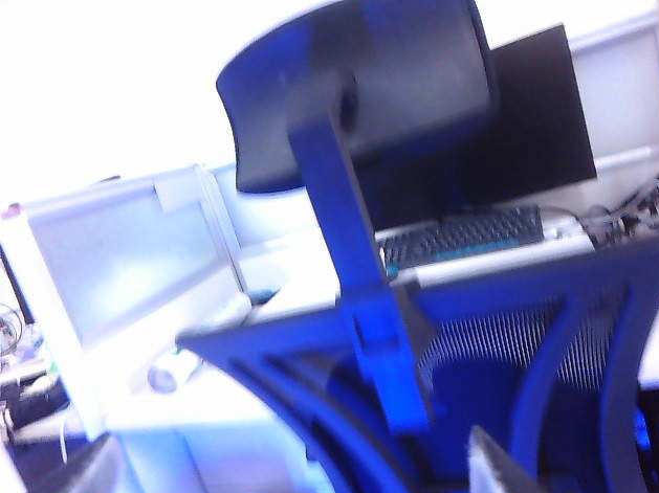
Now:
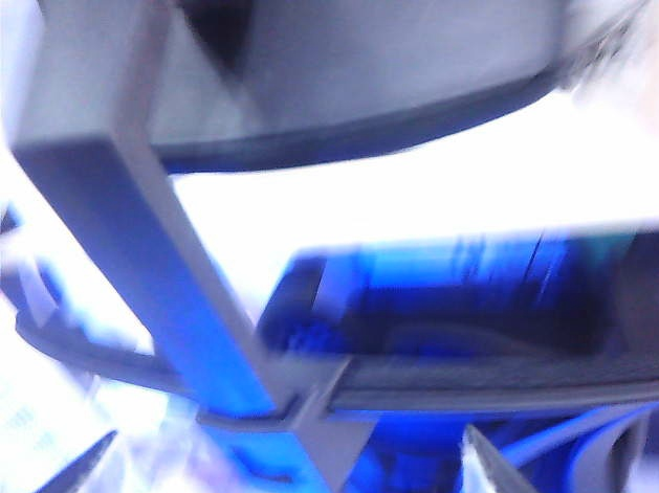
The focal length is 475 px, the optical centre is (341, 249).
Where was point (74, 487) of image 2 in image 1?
on the gripper
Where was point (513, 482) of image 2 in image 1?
on the gripper
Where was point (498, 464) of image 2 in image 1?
on the gripper
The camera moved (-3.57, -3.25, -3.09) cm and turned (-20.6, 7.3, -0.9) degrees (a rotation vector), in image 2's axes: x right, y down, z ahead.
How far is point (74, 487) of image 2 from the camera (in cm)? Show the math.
Same point in image 1: it moves with the camera, so can't triangulate
Depth ≈ 7.8 cm
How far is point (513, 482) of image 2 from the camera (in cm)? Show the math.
Same point in image 1: it moves with the camera, so can't triangulate
Depth ≈ 8.1 cm
